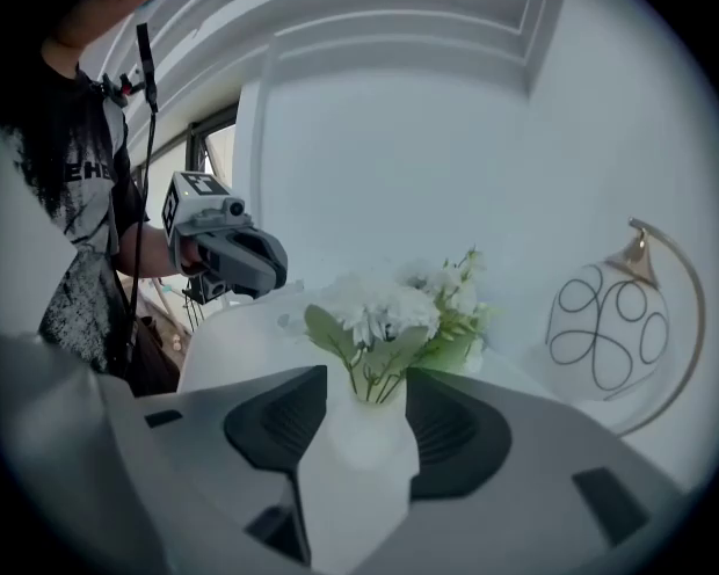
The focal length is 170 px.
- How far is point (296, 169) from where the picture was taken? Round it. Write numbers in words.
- Fifty-three centimetres.
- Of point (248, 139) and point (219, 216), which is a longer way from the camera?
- Point (248, 139).
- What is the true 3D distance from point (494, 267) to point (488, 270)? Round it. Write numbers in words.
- Two centimetres.
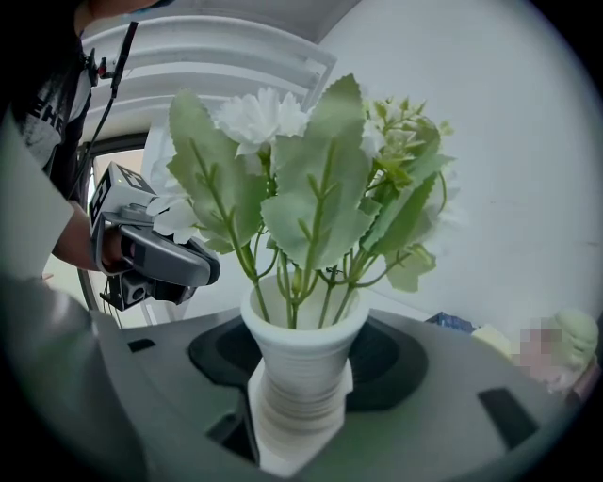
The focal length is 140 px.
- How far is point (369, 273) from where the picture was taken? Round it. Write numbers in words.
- Fifty centimetres.
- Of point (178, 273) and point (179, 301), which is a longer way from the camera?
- Point (179, 301).
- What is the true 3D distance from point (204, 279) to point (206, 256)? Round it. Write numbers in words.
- Two centimetres.
